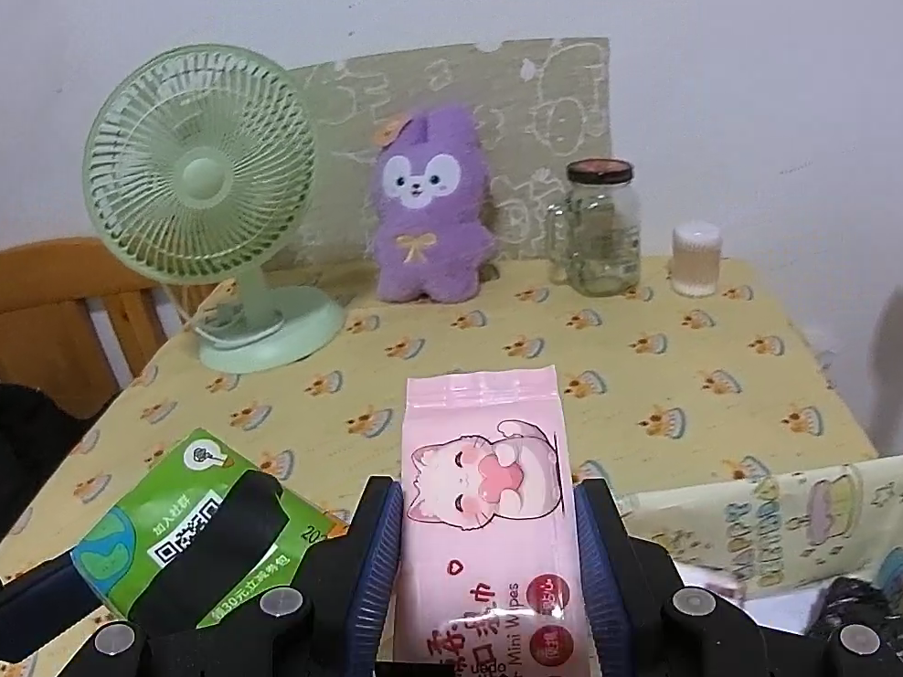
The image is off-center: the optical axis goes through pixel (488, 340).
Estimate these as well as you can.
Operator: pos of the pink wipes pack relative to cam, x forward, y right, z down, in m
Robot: (0.106, 0.000, 0.049)
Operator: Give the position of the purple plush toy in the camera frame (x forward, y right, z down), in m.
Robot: (0.600, -0.058, -0.117)
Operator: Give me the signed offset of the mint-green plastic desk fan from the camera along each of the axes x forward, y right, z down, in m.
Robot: (0.392, -0.231, -0.160)
